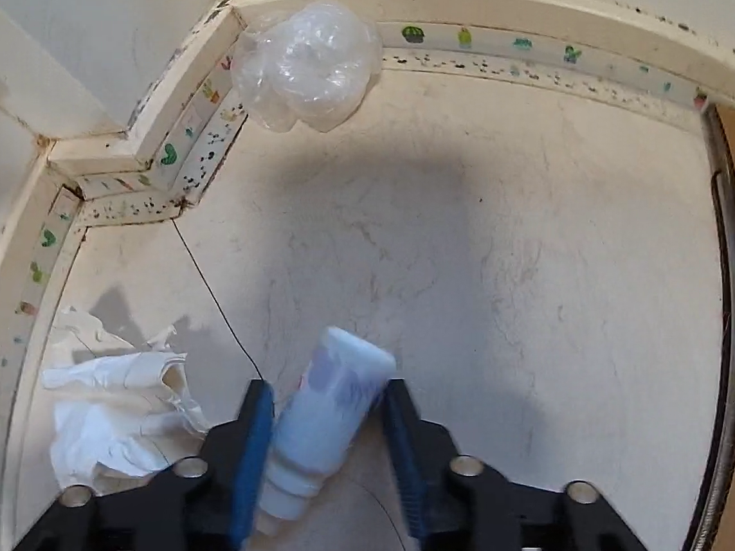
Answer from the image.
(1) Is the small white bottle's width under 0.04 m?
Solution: Yes.
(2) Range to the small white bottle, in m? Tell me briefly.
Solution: About 0.108 m.
